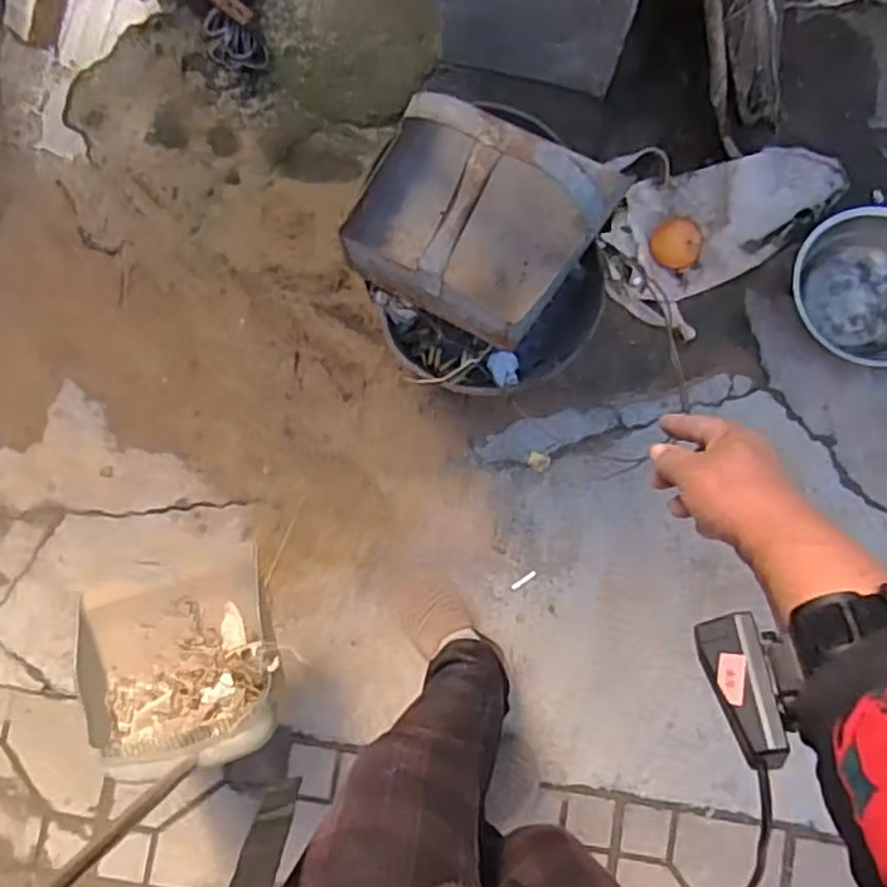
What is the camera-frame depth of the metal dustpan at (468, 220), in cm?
86.4
